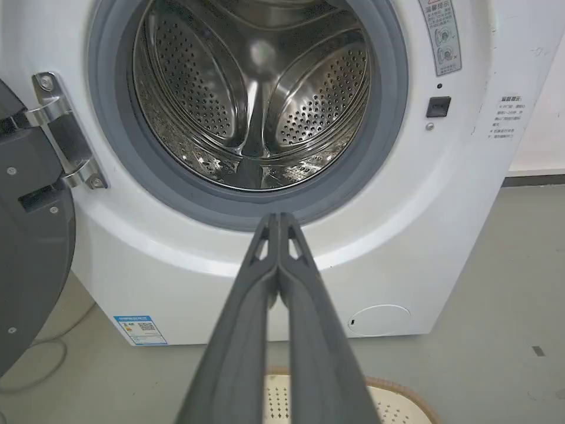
In three-dimensional space, how far apart are point (x=427, y=95) and point (x=506, y=342)? Report lengths in metres. 0.573
What's the distance from my viewpoint to point (x=402, y=169)? Report lengths in metres. 0.358
What's the distance to point (x=398, y=142) from the camera position? Report lengths in metres. 0.338
how far away is point (x=398, y=142) from point (x=155, y=35)
Report lengths in metres. 0.323
Work out how far point (x=166, y=252) is from the camera's viewpoint. Report lengths in metres. 0.434
Looking at this photo, what's the depth of point (x=99, y=365)? Report lengths in metres. 0.600
From where the camera sits, does point (x=506, y=342) lie nearer than point (x=155, y=35)? Return a boolean. False
